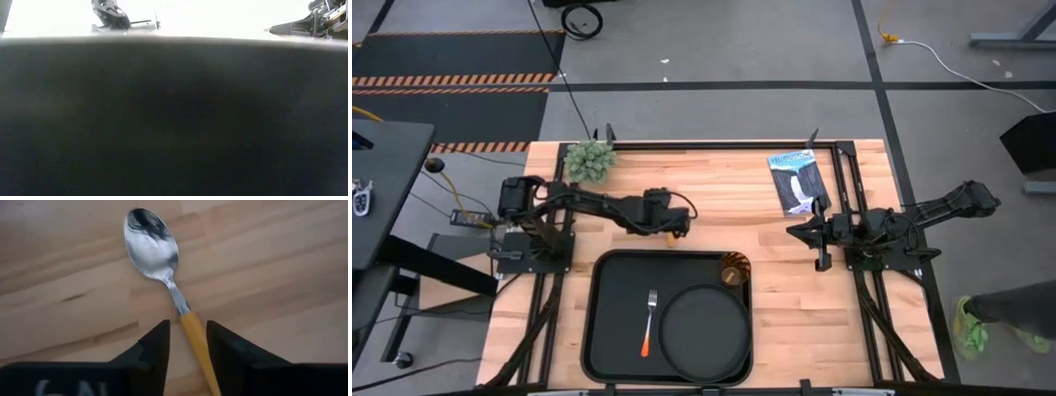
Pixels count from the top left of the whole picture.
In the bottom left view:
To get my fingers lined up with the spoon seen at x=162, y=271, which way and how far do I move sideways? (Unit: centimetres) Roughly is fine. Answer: left 2 centimetres
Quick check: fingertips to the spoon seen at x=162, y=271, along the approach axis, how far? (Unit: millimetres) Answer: 53 millimetres
